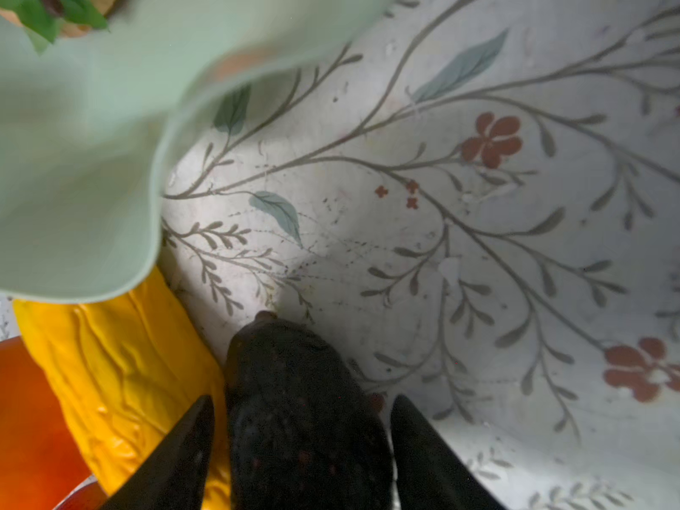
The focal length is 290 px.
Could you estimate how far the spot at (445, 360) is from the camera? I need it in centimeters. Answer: 10.5 cm, roughly.
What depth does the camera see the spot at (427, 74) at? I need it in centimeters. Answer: Looks like 9.3 cm.
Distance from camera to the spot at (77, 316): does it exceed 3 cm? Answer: Yes.
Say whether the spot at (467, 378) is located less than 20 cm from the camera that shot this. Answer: Yes.
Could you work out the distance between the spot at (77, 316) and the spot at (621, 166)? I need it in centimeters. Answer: Around 16.9 cm.
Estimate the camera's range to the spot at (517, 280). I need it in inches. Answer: Estimated at 3.8 in.
